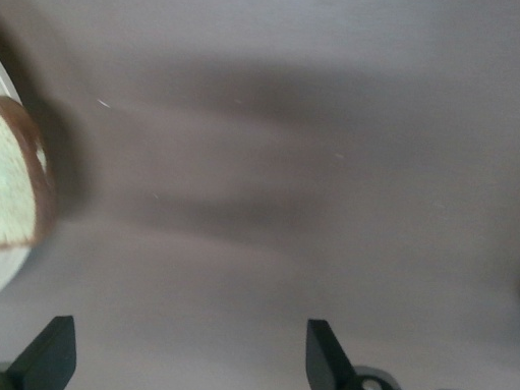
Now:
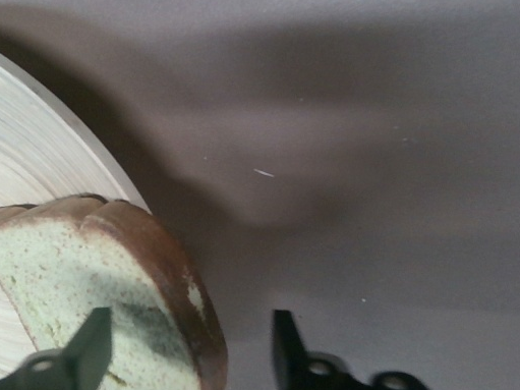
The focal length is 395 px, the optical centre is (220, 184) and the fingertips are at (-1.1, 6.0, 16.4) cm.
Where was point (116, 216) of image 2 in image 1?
[0, 101]
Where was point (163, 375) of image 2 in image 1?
[14, 208]
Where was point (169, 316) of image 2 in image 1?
[23, 164]
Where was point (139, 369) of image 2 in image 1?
out of view
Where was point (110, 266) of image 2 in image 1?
out of view
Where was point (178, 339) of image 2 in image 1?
[26, 180]
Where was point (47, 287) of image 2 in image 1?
out of view
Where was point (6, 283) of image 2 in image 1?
out of view
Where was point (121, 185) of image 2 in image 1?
[7, 88]
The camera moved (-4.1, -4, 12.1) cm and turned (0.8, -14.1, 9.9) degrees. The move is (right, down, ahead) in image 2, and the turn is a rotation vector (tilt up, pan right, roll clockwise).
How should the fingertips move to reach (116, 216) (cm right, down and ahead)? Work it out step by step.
Match in image 1: (0, 101)
Lens distortion: small
Without the rotation = (0, 101) rotated by (-0.8, 14.1, -9.9) degrees = (105, 142)
Shift in y = 142 - 216 = -74 px
Pixels from centre = 142 - 184 = -42 px
Depth = (focal length · move down - pixels from centre · move ahead) / shift = (395 · (-4) - (-42) · 12.1) / (-74) = (-1580 - (-508.2)) / (-74) = -1071.8 / (-74) = 14.5 cm
Right of the camera = (x - centre x) · depth / focal length = (116 - 220) · 14.5 / 395 = -3.8 cm
Down from the camera = (y - centre y) · depth / focal length = (216 - 184) · 14.5 / 395 = 1.2 cm
Offset = (right, down, depth) - fingertips = (-3.8, 1.2, 14.5) - (-1.1, 6.0, 16.4) = (-2.7, -4.8, -1.9) cm
Would closing now pinch that exact spot? no
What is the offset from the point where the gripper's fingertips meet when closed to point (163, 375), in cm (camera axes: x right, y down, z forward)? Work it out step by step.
Match in image 1: (14, 208)
Lens distortion: small
Without the rotation = (14, 208) rotated by (-0.8, 14.1, -9.9) degrees = (132, 235)
Shift in y = 235 - 375 = -140 px
Pixels from centre = 235 - 184 = 51 px
Depth = (focal length · move down - pixels from centre · move ahead) / shift = (395 · (-4) - 51 · 12.1) / (-140) = (-1580 - 617.1) / (-140) = -2197.1 / (-140) = 15.7 cm
Right of the camera = (x - centre x) · depth / focal length = (163 - 220) · 15.7 / 395 = -2.3 cm
Down from the camera = (y - centre y) · depth / focal length = (375 - 184) · 15.7 / 395 = 7.6 cm
Offset = (right, down, depth) - fingertips = (-2.3, 7.6, 15.7) - (-1.1, 6.0, 16.4) = (-1.2, 1.6, -0.7) cm
Would closing now pinch that exact spot? maybe
